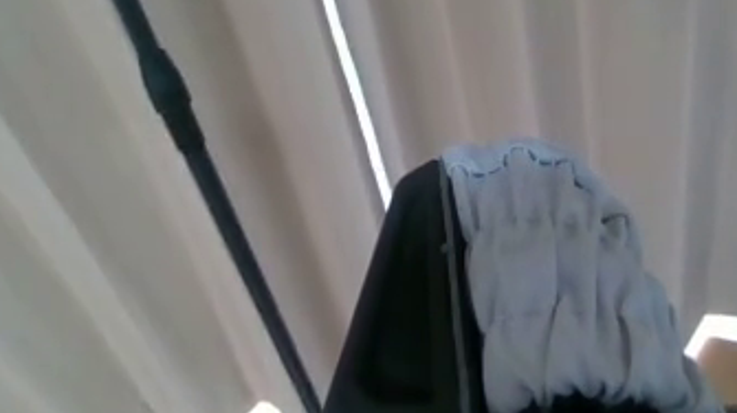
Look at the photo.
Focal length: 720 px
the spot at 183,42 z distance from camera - 79.1 cm
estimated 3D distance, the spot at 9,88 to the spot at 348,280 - 50.2 cm
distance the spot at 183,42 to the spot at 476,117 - 34.6 cm
